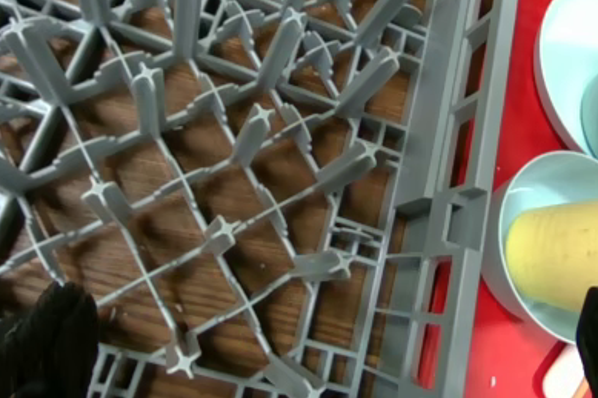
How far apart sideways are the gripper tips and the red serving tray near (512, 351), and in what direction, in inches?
Something like 4.5 inches right.
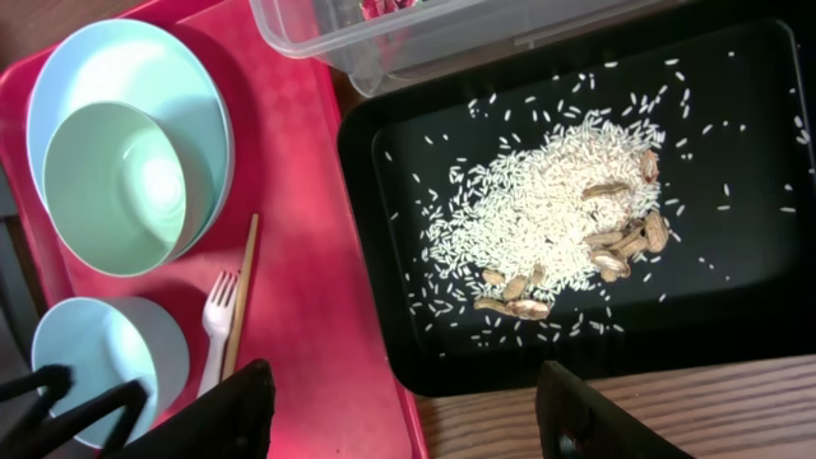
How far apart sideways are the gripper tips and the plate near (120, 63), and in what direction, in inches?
Something like 8.6 inches left.
